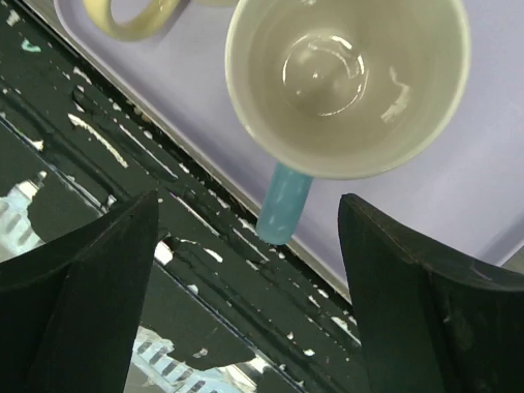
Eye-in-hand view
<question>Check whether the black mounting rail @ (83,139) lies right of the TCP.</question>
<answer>no</answer>
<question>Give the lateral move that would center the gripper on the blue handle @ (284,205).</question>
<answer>1.4 cm to the right</answer>
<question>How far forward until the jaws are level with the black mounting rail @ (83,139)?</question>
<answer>roughly 9.2 cm</answer>
